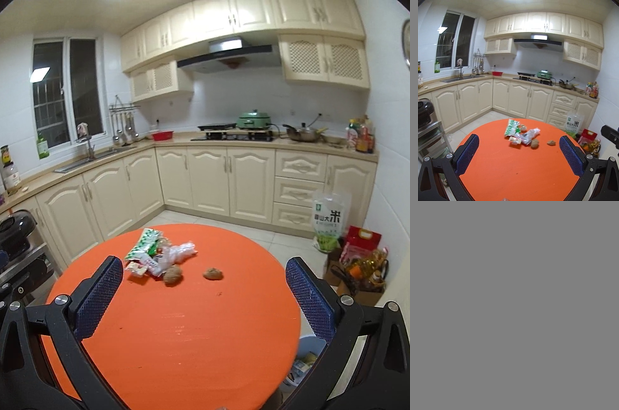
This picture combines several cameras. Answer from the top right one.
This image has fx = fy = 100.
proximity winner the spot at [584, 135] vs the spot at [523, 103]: The spot at [584, 135]
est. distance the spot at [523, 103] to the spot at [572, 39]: 5.8 ft
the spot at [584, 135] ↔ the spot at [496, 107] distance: 6.5 ft
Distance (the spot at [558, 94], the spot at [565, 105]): 0.8 ft
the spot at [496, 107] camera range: 7.8 ft
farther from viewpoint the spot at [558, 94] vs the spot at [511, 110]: The spot at [511, 110]
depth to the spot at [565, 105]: 5.5 ft
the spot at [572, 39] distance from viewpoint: 4.9 ft
